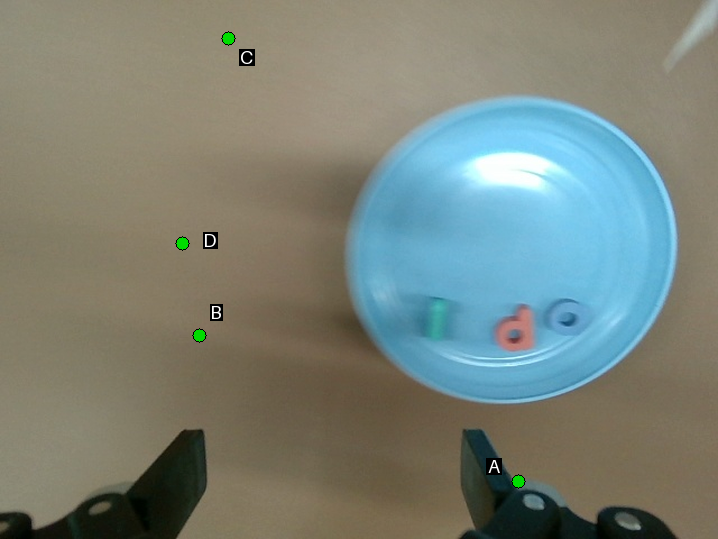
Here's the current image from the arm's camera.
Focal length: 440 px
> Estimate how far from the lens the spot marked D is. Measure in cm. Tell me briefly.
Somewhere near 32.6 cm.
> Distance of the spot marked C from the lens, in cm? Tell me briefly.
28.1 cm from the camera.
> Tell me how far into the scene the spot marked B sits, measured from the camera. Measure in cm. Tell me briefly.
Approximately 34.7 cm.
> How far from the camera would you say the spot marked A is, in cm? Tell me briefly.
It's roughly 34.8 cm from the lens.
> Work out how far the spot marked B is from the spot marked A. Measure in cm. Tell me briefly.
They're about 28.3 cm apart.
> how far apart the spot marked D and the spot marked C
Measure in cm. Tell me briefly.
It's about 14.6 cm.
